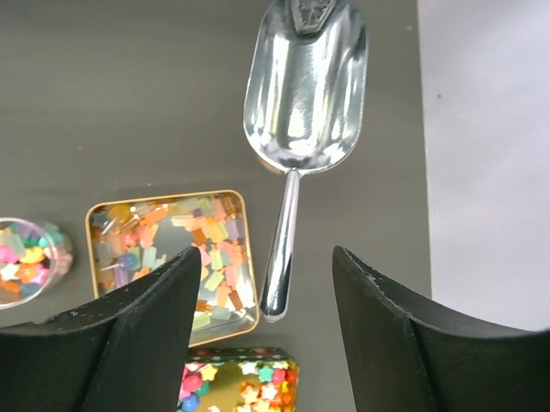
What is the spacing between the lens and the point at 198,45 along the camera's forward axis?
0.47 meters

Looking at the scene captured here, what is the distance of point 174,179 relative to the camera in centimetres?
45.6

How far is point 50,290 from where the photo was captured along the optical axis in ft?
1.31

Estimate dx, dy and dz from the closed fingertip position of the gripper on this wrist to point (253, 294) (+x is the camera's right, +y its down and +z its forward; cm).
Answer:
(-2.7, 10.2, 32.9)

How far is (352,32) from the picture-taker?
0.584ft

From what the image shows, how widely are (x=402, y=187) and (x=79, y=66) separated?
1.718ft

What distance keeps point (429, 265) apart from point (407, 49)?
399mm

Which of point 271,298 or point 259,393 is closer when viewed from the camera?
point 271,298

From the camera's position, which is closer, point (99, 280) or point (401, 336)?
point (401, 336)

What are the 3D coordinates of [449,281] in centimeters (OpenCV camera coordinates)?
(30.2, 12.6, 57.7)

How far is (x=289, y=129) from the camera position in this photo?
164 mm

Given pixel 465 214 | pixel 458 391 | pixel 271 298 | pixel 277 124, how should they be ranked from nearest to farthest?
pixel 458 391 → pixel 271 298 → pixel 277 124 → pixel 465 214

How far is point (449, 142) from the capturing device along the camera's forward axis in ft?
1.89

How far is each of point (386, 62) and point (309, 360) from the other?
52.0cm

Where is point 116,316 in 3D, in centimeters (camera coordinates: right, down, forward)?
(-3.6, 2.4, 7.5)

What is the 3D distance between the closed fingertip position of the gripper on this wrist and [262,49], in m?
0.10

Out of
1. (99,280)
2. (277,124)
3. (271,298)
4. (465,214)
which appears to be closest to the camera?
(271,298)

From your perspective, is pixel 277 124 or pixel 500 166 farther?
pixel 500 166

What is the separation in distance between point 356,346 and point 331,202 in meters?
0.44

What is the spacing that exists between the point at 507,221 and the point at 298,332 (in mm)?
347

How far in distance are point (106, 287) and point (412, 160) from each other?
530mm

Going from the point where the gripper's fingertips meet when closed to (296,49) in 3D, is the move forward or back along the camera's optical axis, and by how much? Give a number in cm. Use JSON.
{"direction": "forward", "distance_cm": 2.6}

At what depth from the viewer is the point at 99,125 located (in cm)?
42.5

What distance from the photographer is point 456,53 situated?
55.8 centimetres

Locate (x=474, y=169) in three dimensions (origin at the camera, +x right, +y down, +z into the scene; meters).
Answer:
(0.317, -0.063, 0.530)

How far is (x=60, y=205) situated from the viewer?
406 millimetres

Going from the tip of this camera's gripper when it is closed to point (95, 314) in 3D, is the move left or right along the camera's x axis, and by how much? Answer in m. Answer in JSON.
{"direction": "left", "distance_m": 0.037}
